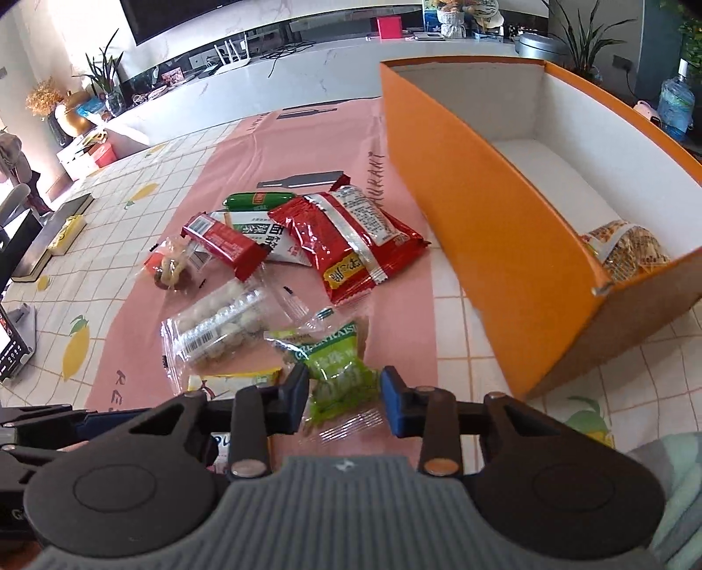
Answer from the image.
Input: Depth to the green raisin packet at (340, 373), please. A rough figure will do.
Output: 6 in
Input: does pixel (499, 236) sit further than 10 in away from the lens
Output: No
Input: Depth of pixel (513, 187) from the viewer? A rough figure will do.
Output: 5 in
Input: I need to know which of pixel (327, 37) and pixel (173, 219) is farther from the camera.
Output: Pixel (327, 37)
Input: Give the 3D distance separating pixel (499, 236) and the green raisin packet at (340, 373). A rough figure will do.
Output: 4 in
Input: Pixel (620, 208) from pixel (327, 37), distance? A rough figure will do.
Output: 72 in
Input: Which of these is closer to the viewer: pixel (620, 208) or pixel (307, 69)?
Output: Pixel (620, 208)
